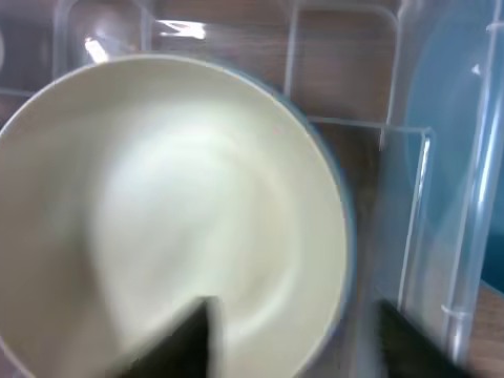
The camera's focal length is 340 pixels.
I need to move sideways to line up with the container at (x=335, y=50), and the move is 2.0 centimeters to the right.
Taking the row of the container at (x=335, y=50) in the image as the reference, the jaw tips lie below it.
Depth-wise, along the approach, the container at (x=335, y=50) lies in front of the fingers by 17.4 centimeters.
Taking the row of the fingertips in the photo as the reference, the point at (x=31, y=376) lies below it.
